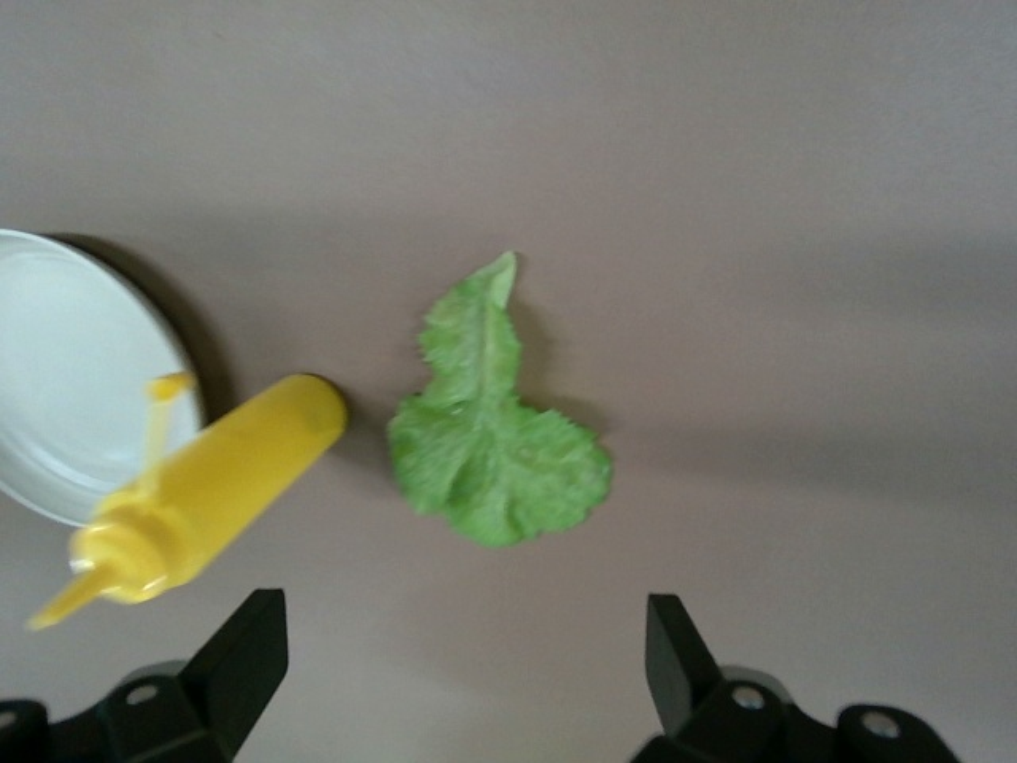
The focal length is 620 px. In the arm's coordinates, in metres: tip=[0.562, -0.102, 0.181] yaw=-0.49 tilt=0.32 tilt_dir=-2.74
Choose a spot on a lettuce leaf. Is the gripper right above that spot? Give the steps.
Lettuce leaf: at (490, 441)
Going straight down, the gripper lands at: (557, 376)
Error right in the image: about -0.034 m
Error up in the image: about -0.033 m
Image right, in the arm's axes = (cos(yaw), sin(yaw)) = (cos(-0.49), sin(-0.49)) = (0.882, -0.471)
Image up, in the arm's axes = (-sin(yaw), cos(yaw)) = (0.471, 0.882)
Move = error right * image right + error up * image up = -0.034 * (0.882, -0.471) + (-0.033) * (0.471, 0.882) = (-0.046, -0.013) m
Goal = tip + move = (0.562, -0.102) + (-0.046, -0.013) = (0.516, -0.115) m
Distance to move = sqrt((-0.046)^2 + (-0.013)^2) = 0.048 m
Lined up (within 0.02 m)? 0.048 >= 0.02, so no
